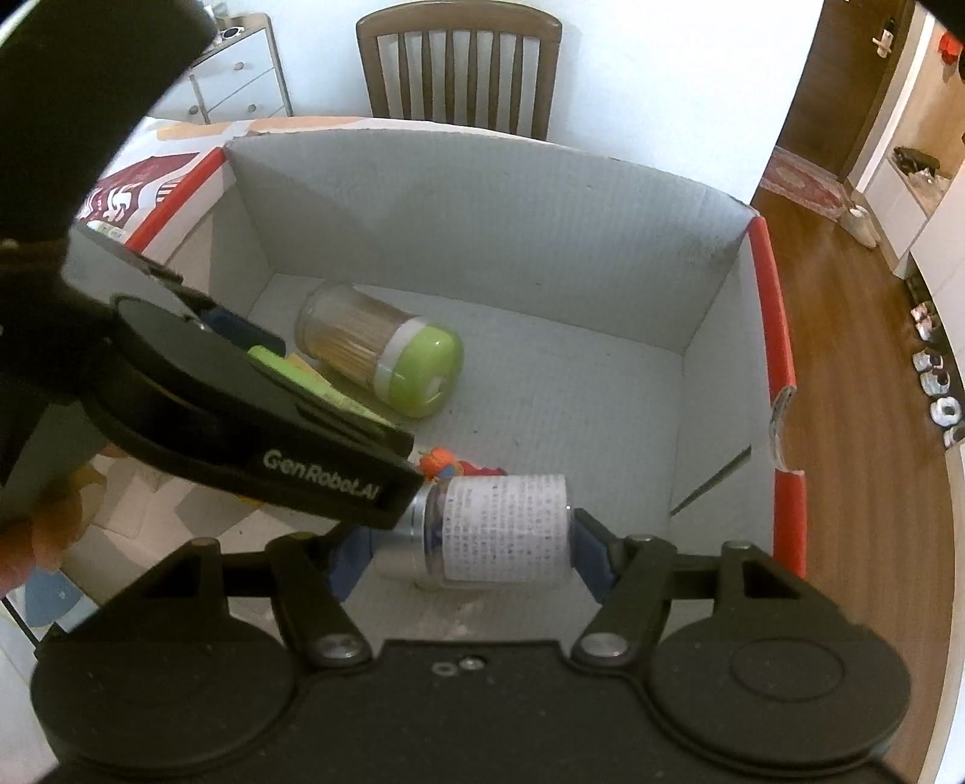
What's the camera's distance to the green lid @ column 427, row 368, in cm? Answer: 19.4 centimetres.
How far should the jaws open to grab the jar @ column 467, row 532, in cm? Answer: 3.4 centimetres.
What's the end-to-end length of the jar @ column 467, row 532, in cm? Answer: 5.6 centimetres.
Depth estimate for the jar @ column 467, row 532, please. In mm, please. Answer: 124 millimetres.
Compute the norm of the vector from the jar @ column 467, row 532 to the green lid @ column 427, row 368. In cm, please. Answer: 8.9 centimetres.
